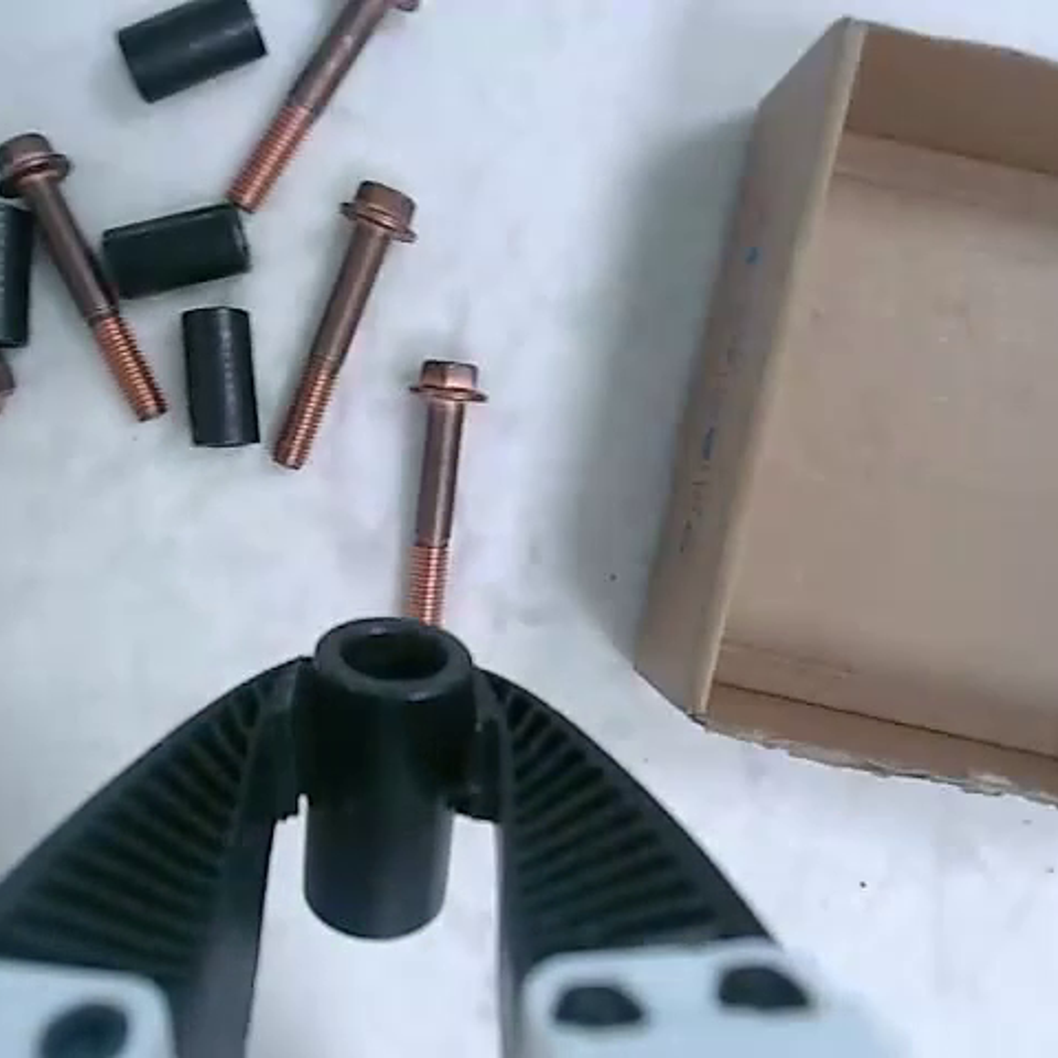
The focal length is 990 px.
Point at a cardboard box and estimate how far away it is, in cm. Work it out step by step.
Pixel: (752, 375)
Edges: (862, 769), (1008, 49)
Size in pixels = sqrt((1008 - 862)^2 + (769 - 49)^2) = 735 px
Real size ≈ 15.3 cm
Depth = focal length * real size / size in pixels = 990 * 15.3 / 735 = 20.6 cm
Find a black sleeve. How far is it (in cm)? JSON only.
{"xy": [373, 821], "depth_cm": 12.4}
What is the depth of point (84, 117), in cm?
25.6
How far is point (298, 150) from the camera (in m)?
0.26
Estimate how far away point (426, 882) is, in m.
0.13
